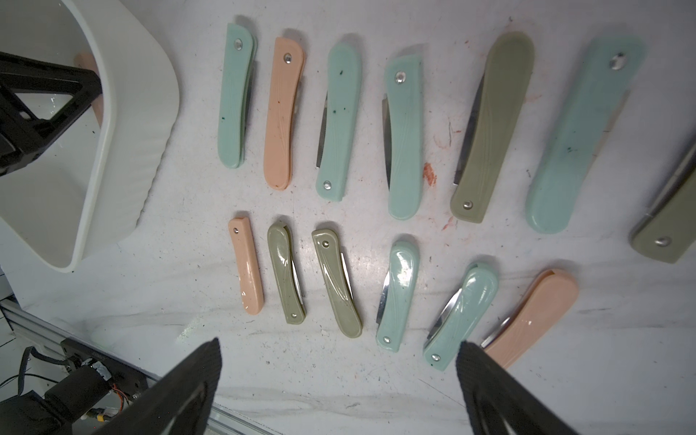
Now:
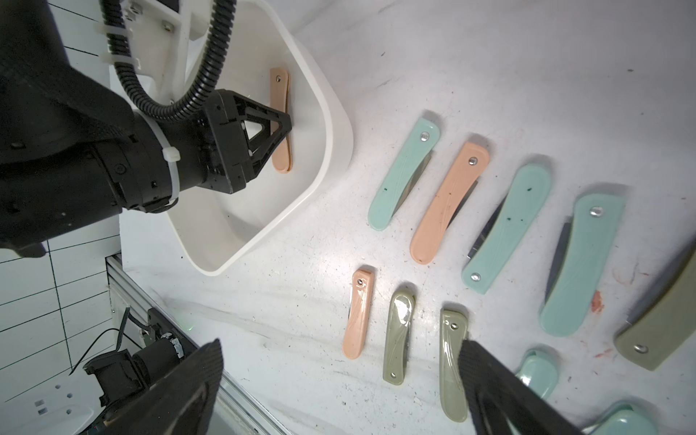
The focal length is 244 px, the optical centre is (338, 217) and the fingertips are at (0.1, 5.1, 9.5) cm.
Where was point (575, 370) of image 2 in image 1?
[432, 249]
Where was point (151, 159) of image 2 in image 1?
out of view
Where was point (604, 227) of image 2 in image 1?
[409, 92]
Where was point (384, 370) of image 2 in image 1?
[285, 313]
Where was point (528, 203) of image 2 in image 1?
[345, 89]
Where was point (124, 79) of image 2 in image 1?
out of view
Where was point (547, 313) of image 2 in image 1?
[392, 200]
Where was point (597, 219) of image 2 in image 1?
[402, 86]
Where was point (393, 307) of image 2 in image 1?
[270, 246]
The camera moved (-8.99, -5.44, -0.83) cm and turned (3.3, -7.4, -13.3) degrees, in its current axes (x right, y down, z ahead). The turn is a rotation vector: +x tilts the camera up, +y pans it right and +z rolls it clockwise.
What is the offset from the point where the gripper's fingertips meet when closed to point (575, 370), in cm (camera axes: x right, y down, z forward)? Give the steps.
In image 1: (432, 249)
Lens distortion: small
Corrected for the turn = (432, 249) rotated by (-3.3, 7.4, 13.3) degrees = (459, 292)
Disparity in x = 459 - 575 = -116 px
Pixels from centre = 459 - 338 = 121 px
Depth = (focal length · move right - pixels from centre · move ahead) / disparity = (244 · (-8.99) - 121 · (-0.83)) / (-116) = (-2193.56 - (-100.43)) / (-116) = -2093.13 / (-116) = 18.0 cm
Right of the camera ≈ 17.5 cm
Down from the camera ≈ 10.5 cm
From the fingertips = (right, down, depth) - fingertips = (17.5, 10.5, 18.0) - (0.1, 5.1, 9.5) = (17.4, 5.4, 8.5) cm
Between the fingers? no
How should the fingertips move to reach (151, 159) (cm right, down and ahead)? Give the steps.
In image 1: out of view, so can't triangulate
Depth by eye ≈ 15.7 cm
Right of the camera ≈ -12.0 cm
Down from the camera ≈ -3.5 cm
From the fingertips = (right, down, depth) - fingertips = (-12.0, -3.5, 15.7) - (0.1, 5.1, 9.5) = (-12.1, -8.6, 6.2) cm
Between the fingers? no
